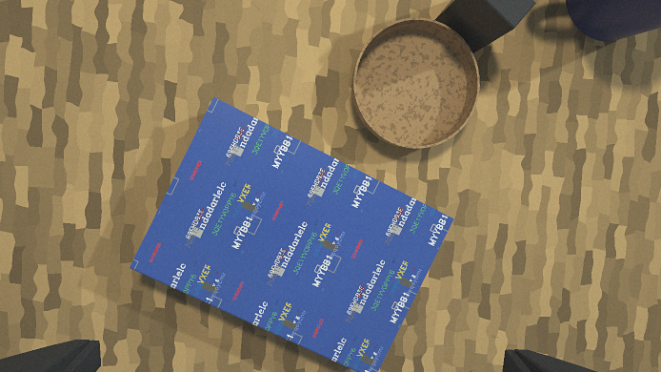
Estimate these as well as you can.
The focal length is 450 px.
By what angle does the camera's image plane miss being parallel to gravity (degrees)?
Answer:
about 83°
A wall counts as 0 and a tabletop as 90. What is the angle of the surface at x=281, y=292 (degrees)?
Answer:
about 90°
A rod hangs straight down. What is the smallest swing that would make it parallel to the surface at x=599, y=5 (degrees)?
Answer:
about 4°
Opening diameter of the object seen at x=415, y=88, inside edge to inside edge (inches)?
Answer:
about 3 inches
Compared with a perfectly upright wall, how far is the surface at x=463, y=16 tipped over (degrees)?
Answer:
about 0°
